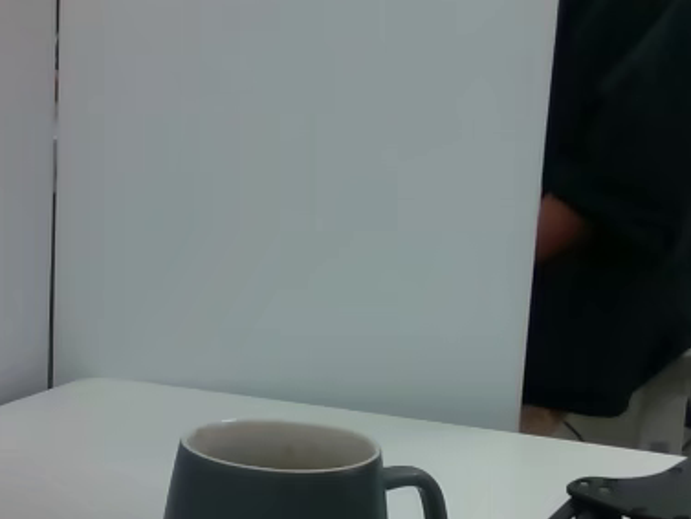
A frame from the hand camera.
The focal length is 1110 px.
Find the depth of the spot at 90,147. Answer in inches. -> Roughly 37.6 inches from the viewpoint.
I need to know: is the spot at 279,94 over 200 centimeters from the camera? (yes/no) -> no
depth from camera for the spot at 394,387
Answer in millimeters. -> 930 millimeters or so.
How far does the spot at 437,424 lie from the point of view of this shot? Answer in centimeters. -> About 88.7 centimeters from the camera.
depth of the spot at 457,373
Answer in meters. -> That's 0.920 meters.
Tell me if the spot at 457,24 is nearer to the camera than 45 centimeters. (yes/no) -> no
